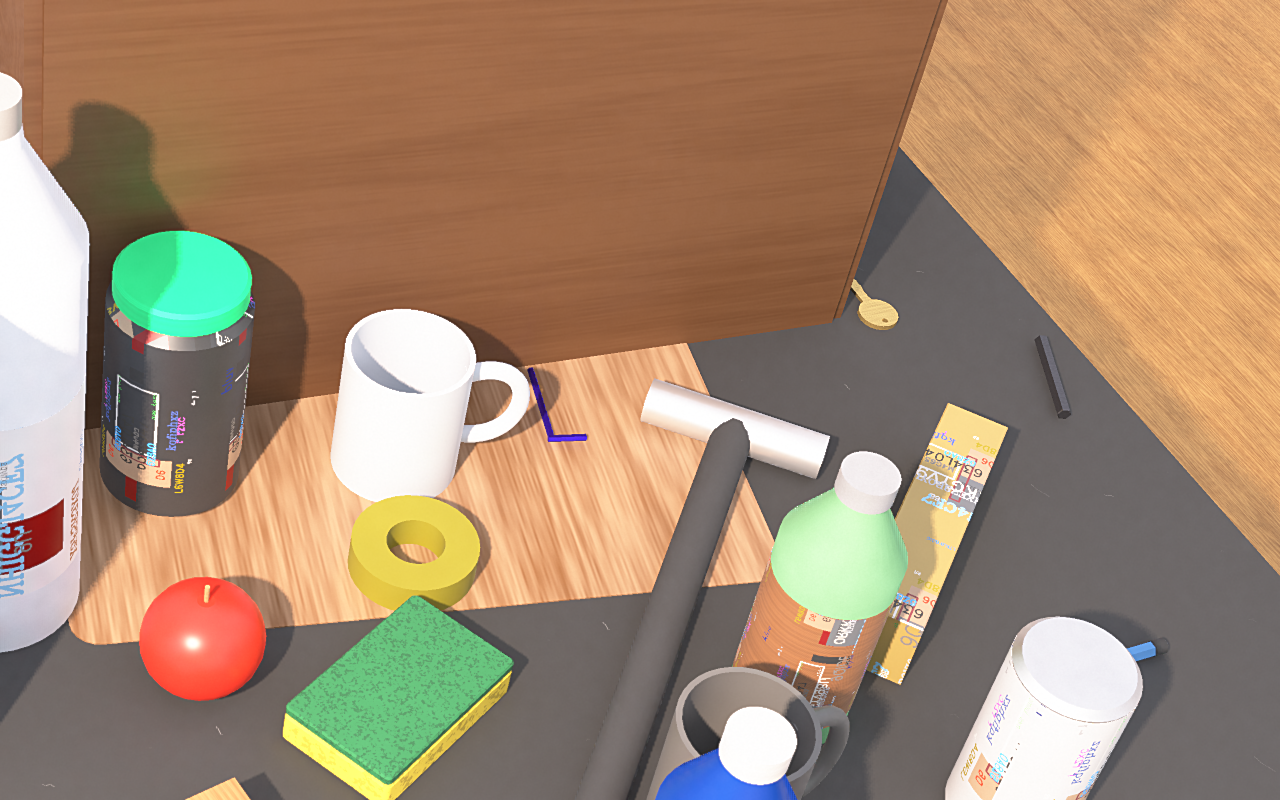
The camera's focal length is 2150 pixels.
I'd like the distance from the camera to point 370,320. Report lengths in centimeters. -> 118.5 centimetres
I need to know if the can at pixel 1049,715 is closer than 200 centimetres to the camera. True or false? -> true
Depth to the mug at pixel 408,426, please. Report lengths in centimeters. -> 116.1 centimetres
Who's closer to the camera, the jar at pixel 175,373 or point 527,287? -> the jar at pixel 175,373
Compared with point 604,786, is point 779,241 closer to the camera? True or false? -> false
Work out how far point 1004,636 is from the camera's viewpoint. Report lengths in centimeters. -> 122.0 centimetres
